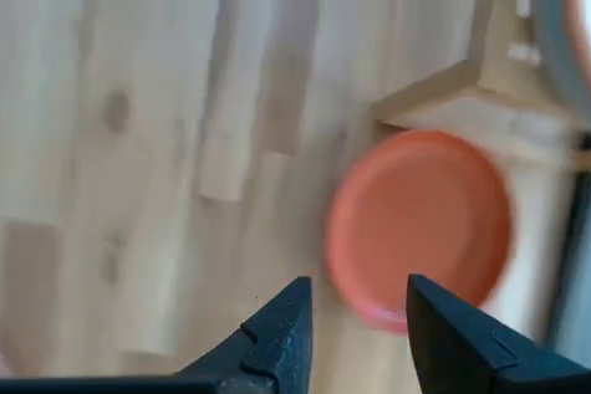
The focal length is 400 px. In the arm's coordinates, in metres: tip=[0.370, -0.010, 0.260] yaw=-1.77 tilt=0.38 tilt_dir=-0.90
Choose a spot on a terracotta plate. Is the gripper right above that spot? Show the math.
Terracotta plate: at (422, 226)
Where the gripper would land: (262, 224)
Offset right in the picture ≈ 0.158 m
Offset up in the picture ≈ -0.005 m
Picture right, in the arm's axes = (cos(yaw), sin(yaw)) = (cos(-1.77), sin(-1.77)) = (-0.198, -0.980)
Picture up, in the arm's axes = (-sin(yaw), cos(yaw)) = (0.980, -0.198)
Move = offset right × picture right + offset up × picture up = 0.158 × (-0.198, -0.980) + (-0.005) × (0.980, -0.198) = (-0.036, -0.154) m
Target = tip + move = (0.370, -0.010) + (-0.036, -0.154) = (0.334, -0.164) m
Distance to move = √((-0.036)² + (-0.154)²) = 0.158 m
Lined up (within 0.02 m)? 0.158 ≥ 0.02, so no
